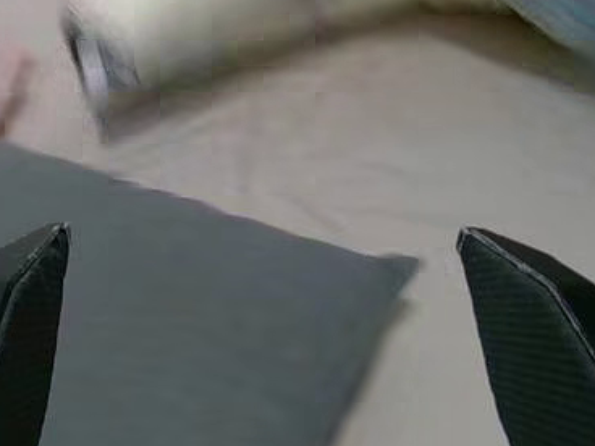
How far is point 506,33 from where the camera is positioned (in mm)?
850

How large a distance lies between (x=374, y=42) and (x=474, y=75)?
12.7 centimetres

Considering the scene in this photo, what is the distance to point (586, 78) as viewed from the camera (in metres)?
0.816

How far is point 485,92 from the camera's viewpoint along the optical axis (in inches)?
30.71

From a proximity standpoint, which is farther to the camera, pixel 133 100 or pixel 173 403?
pixel 133 100

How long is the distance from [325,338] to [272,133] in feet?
1.075

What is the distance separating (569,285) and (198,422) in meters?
0.318

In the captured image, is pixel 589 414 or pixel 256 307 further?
pixel 256 307

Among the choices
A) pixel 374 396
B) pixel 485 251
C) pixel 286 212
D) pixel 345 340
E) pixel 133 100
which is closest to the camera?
pixel 485 251

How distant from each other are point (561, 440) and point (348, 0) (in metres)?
0.782

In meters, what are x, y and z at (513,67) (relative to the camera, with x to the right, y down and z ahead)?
(0.258, -0.189, 0.813)

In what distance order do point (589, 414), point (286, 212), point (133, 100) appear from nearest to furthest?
1. point (589, 414)
2. point (286, 212)
3. point (133, 100)

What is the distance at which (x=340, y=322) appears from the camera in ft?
1.446

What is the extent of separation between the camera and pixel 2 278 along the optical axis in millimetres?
86

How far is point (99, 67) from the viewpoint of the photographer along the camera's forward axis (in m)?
0.624

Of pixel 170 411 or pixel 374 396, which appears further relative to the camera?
pixel 374 396

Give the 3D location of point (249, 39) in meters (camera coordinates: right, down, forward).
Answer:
(-0.058, -0.222, 0.777)

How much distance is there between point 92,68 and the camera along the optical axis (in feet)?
2.049

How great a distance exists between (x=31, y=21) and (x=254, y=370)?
0.656 m

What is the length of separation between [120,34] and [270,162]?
20.3cm

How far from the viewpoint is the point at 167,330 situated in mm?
405

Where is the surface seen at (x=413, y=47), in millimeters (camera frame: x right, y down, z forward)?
(142, -218, 819)

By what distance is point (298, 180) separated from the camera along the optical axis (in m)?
0.656
